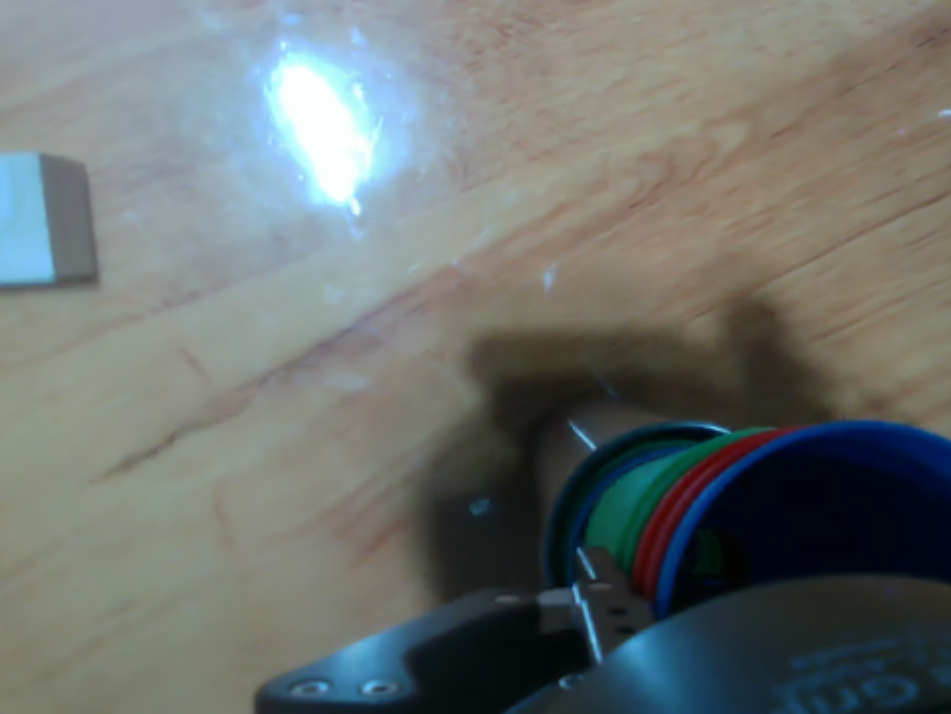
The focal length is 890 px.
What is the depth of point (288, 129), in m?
0.400
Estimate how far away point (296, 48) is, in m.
0.395
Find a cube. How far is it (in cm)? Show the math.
Pixel: (0, 201)
Endpoints: (2, 153), (5, 284)
Size in pixels = sqrt((5 - 2)**2 + (284 - 153)**2) = 131 px
Physical size ~ 5.0 cm
Depth = focal length * physical size / size in pixels = 890 * 5.0 / 131 = 34.0 cm
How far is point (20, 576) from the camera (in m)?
0.419
